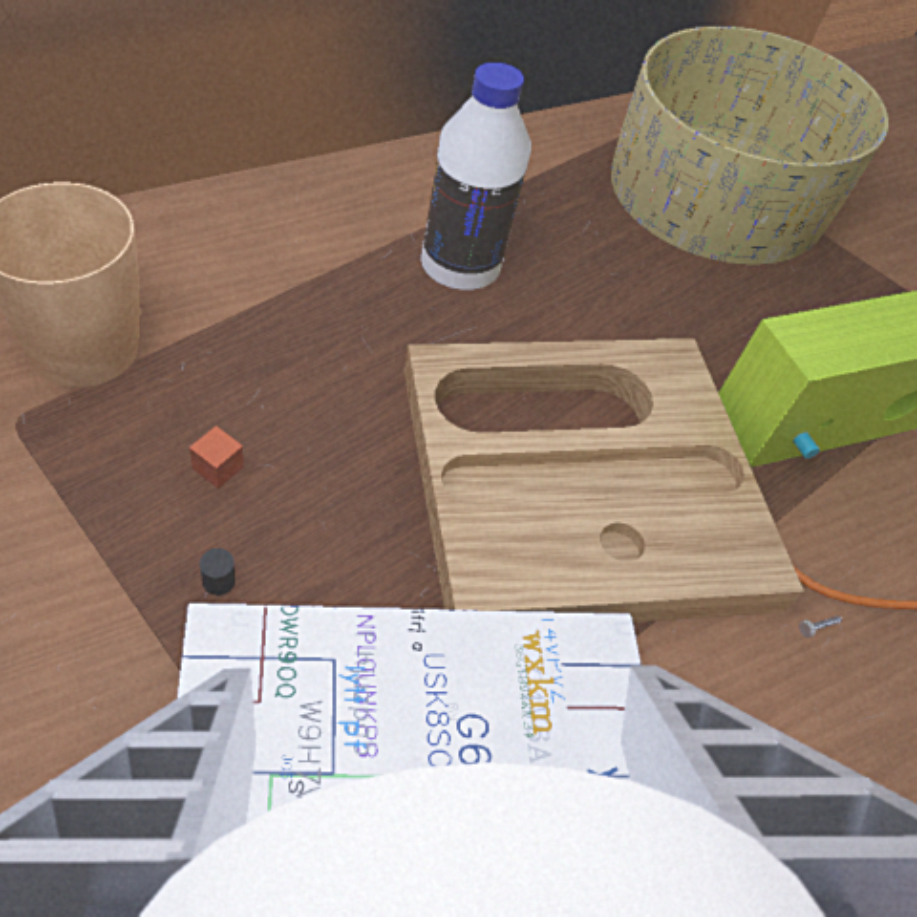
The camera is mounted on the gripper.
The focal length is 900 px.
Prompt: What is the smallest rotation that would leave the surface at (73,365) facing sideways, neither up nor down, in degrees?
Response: 8 deg

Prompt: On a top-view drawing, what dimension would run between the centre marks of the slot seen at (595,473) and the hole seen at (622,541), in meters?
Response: 0.048 m

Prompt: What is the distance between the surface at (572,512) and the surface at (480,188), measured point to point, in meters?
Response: 0.224 m

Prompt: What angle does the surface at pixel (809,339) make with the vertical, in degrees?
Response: 90 deg

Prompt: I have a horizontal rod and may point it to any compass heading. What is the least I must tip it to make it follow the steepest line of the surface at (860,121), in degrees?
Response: 90 deg

